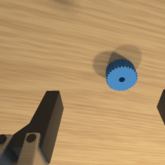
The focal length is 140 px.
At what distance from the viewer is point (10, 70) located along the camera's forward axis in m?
0.20

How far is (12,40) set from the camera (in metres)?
0.17

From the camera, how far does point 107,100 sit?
222mm

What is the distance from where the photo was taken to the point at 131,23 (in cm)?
14.4

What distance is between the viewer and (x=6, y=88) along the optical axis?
8.79 inches

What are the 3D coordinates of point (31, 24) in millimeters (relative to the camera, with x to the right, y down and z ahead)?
(-55, -63, 158)

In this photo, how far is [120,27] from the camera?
14.8cm

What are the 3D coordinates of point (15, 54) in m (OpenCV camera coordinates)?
(-0.084, -0.035, 0.184)

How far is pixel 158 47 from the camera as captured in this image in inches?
6.18

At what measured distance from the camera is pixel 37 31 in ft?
0.53

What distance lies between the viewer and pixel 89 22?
0.15 m

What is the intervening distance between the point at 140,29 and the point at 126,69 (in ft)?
0.15

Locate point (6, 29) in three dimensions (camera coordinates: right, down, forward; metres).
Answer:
(-0.083, -0.059, 0.165)
